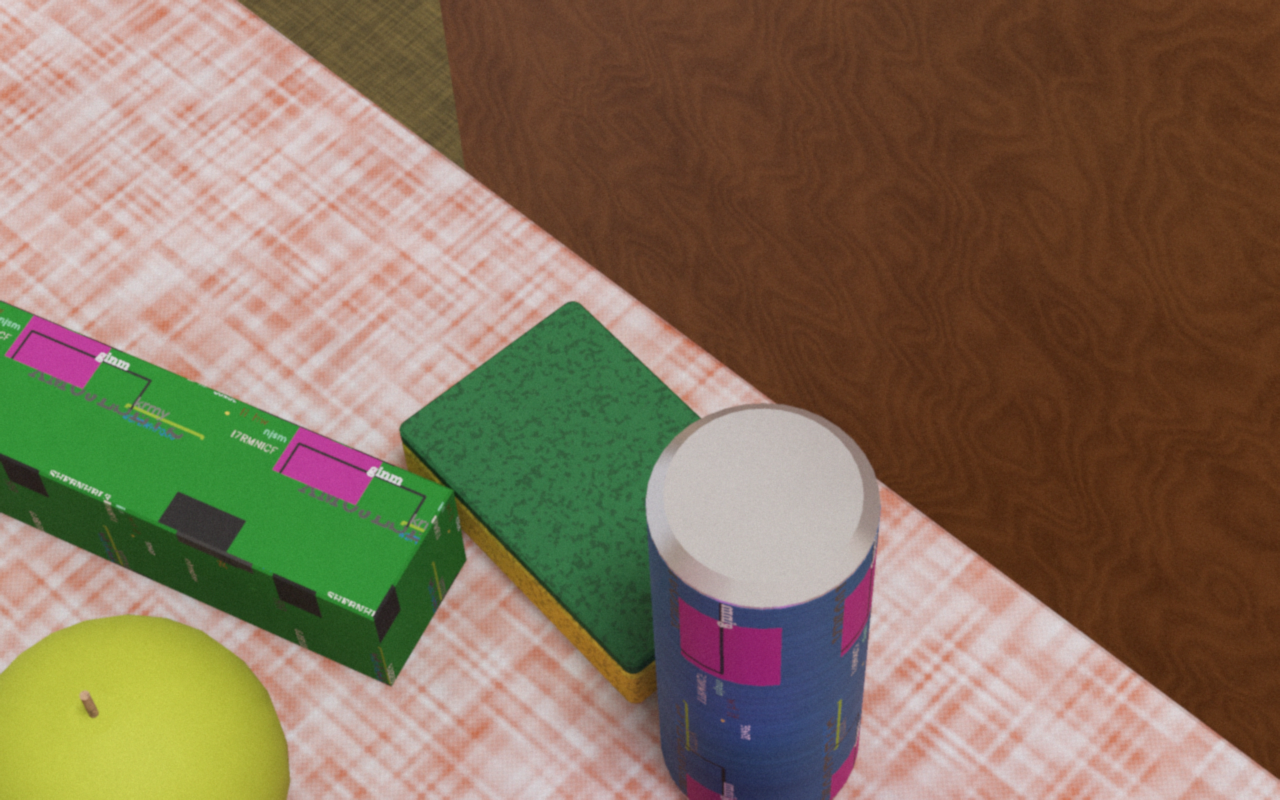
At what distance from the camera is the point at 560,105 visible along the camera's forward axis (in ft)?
3.446

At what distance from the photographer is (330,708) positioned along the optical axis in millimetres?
700

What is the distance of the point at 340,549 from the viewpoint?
26.74 inches

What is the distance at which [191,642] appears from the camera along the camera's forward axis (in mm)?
641

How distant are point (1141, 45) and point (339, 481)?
0.266 metres

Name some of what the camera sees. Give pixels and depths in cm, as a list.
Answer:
- sponge (561,480): 70.6 cm

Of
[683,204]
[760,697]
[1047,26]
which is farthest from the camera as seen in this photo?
[683,204]

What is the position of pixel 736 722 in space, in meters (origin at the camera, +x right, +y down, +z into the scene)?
(0.023, 0.078, 0.619)

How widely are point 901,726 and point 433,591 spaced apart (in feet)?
0.435

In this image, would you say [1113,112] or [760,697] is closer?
[760,697]

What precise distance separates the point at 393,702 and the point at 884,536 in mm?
145

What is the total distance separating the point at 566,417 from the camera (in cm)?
71.7

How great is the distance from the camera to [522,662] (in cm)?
70.6

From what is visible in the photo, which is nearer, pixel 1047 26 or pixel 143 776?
pixel 143 776

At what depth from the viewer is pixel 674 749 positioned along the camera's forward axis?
26.00 inches

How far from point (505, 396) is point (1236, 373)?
254 mm

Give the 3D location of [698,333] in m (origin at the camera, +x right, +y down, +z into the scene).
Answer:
(0.025, -0.029, 1.103)

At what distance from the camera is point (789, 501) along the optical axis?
1.889ft
